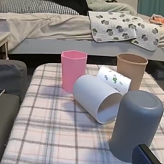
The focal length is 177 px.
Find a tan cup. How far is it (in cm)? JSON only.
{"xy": [132, 70], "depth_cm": 42.5}
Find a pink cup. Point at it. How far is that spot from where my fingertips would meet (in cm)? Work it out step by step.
Where the fingertips would meet: at (59, 141), depth ≈ 13.1 cm
Pink cup: at (73, 70), depth ≈ 41.5 cm
Forward = object depth − fingertip depth = 41.5 − 13.1 = 28.4 cm
Right of the fingertips ≈ 3.2 cm
Down from the fingertips ≈ -9.3 cm
Total distance = √(forward² + right² + down²) = √(28.4² + 3.2² + (-9.3)²) = 30.1 cm
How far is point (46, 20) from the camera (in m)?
1.415
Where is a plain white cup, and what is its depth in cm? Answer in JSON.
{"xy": [97, 101], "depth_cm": 31.8}
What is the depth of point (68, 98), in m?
0.423
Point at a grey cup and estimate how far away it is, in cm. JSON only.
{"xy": [135, 125], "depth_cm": 22.5}
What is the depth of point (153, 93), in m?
0.455
